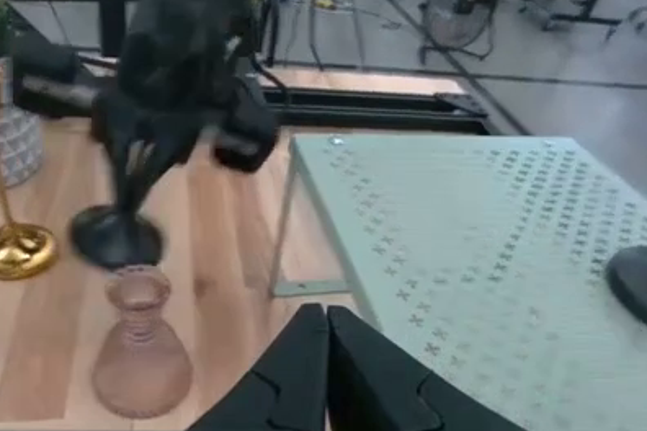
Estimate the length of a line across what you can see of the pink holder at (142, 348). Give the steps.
Actual size ≈ 5.1 cm
Edge pixels: (103, 342), (182, 342)
Size in the image = 182 − 103 = 79 px
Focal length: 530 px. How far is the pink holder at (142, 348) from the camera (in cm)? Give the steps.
Depth = focal length × actual size ÷ size in the image = 530 × 5.1 ÷ 79 = 34.2 cm
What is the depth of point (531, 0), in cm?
429.0
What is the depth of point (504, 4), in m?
4.457
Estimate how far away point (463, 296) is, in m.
0.258
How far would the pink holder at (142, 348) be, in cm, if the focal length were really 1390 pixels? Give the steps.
Depth = focal length × actual size ÷ size in the image = 1390 × 5.1 ÷ 79 = 89.7 cm
